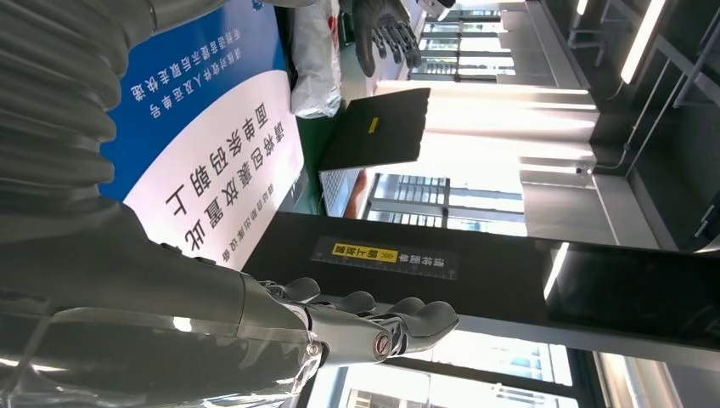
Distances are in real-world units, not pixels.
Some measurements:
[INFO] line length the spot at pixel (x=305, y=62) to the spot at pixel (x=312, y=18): 6.2 centimeters
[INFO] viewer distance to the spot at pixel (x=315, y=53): 56.6 centimeters
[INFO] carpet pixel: no carpet in view
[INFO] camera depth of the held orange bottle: not in view
